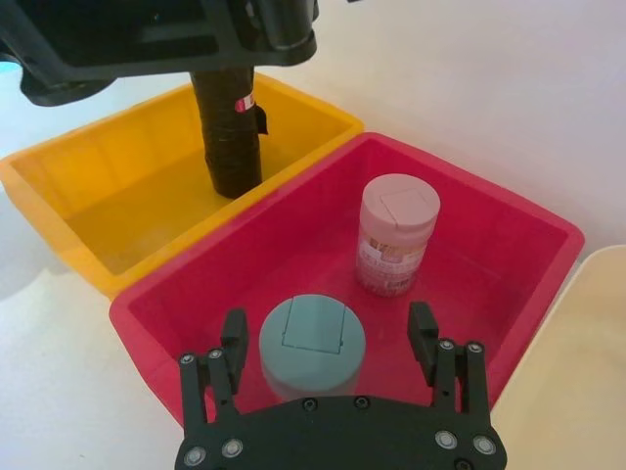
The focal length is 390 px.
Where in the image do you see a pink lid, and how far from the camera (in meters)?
(396, 230), 0.231 meters

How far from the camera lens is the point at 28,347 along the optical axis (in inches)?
10.28

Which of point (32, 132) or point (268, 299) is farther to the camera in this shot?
point (32, 132)

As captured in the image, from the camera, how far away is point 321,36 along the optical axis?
39.0 centimetres

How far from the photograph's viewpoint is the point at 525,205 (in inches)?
10.16

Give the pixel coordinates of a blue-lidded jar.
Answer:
(311, 338)

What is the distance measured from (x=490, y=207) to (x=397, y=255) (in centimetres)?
8.0

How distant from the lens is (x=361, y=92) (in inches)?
15.48

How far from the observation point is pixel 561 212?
31.9 cm

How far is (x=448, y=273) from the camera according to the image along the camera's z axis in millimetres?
301

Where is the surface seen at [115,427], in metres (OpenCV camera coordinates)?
(-0.120, 0.116, 0.229)

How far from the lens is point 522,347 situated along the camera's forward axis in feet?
0.60

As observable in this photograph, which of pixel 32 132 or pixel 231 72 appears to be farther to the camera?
pixel 32 132

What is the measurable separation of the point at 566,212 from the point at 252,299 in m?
0.27

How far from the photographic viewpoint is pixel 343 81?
0.40 meters

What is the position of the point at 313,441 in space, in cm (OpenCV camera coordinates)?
(0.0, 5.5, 10.2)

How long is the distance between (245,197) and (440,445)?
0.644 ft

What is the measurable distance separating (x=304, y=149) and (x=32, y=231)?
24.8 cm

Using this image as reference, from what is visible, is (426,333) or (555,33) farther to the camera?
(555,33)
